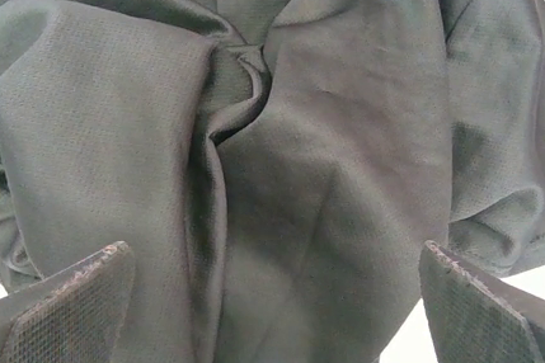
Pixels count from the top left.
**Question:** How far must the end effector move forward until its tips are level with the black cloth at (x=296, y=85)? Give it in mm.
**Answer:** About 76 mm.

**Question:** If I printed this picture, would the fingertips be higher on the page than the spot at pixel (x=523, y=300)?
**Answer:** Yes.

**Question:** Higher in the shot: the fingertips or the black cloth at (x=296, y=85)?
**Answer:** The black cloth at (x=296, y=85).

